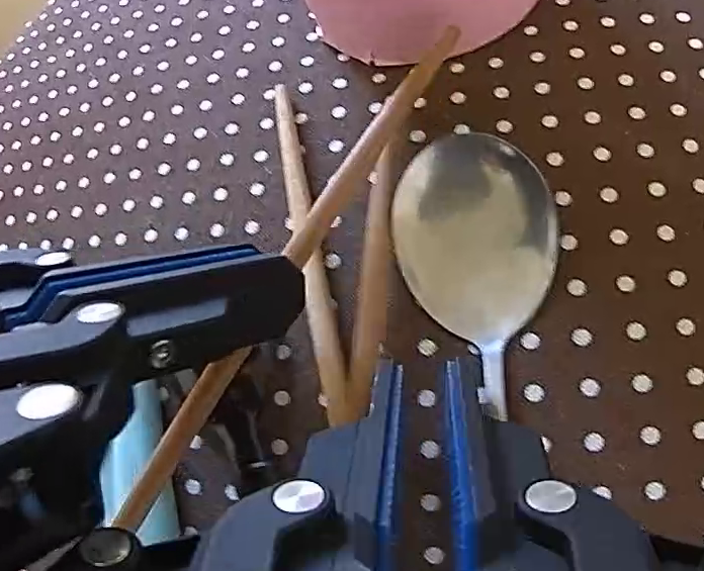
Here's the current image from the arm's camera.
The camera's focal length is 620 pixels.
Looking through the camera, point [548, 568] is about 6.8 cm away.
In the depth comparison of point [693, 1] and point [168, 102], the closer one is point [693, 1].
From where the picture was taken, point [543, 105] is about 15.2 cm away.
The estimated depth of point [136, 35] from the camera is 22.2 cm.
